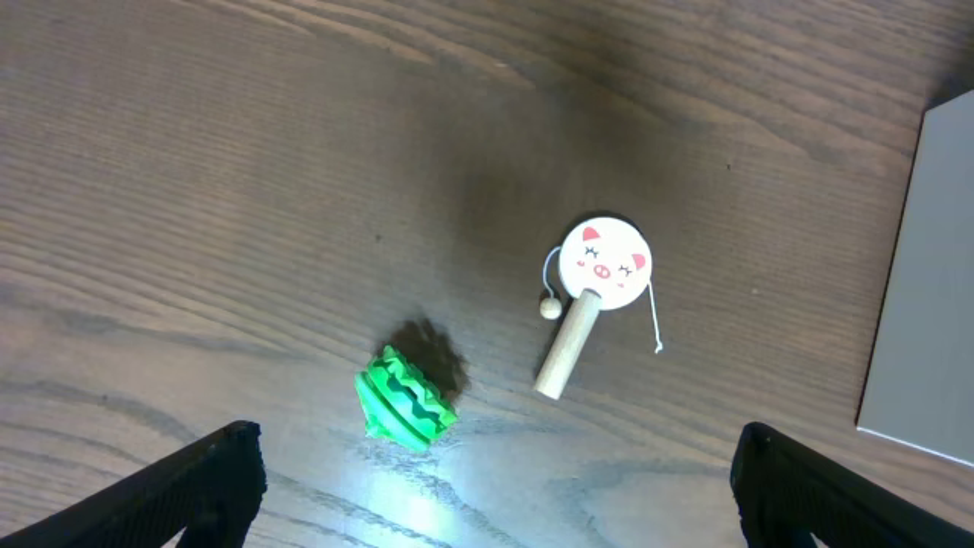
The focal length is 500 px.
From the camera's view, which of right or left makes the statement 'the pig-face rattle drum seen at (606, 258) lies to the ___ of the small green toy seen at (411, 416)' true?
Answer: right
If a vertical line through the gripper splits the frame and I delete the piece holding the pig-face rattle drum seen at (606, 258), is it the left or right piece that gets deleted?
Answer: right
